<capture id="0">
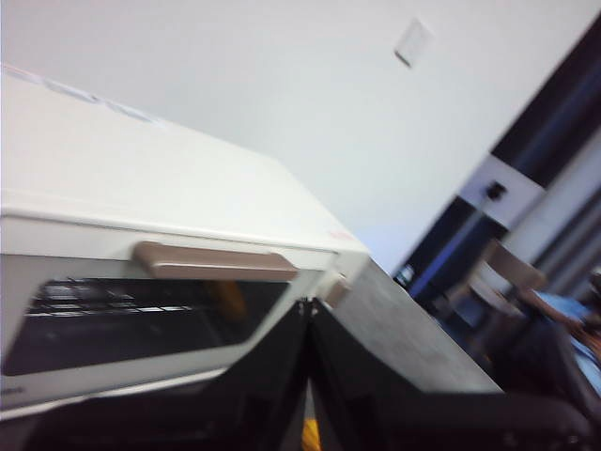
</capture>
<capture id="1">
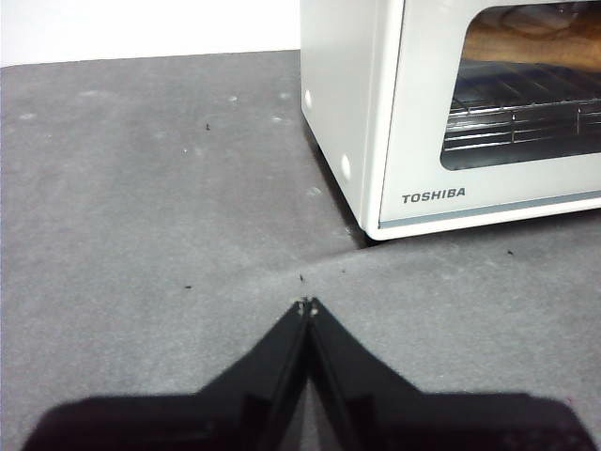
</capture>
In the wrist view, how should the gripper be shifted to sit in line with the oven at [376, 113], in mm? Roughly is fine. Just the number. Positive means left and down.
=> -34, -48
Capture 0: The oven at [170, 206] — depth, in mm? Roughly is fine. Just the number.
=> 295
